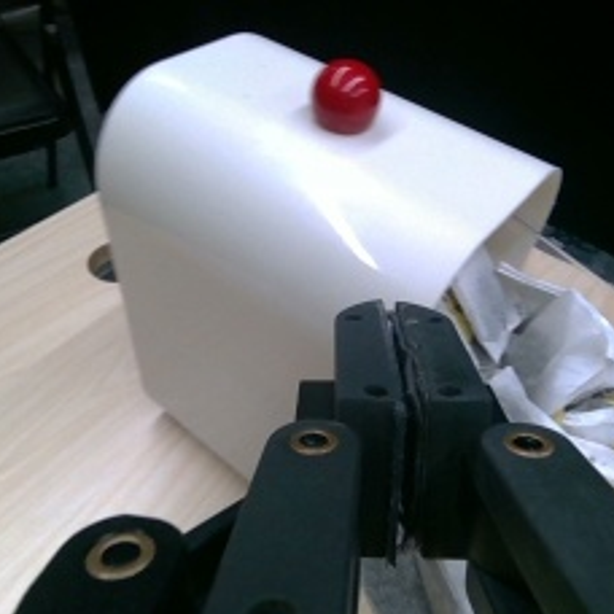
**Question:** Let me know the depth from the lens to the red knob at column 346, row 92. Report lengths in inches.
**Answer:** It's roughly 8.0in from the lens.

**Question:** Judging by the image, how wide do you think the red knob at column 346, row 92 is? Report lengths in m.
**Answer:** That'd be about 0.023m.

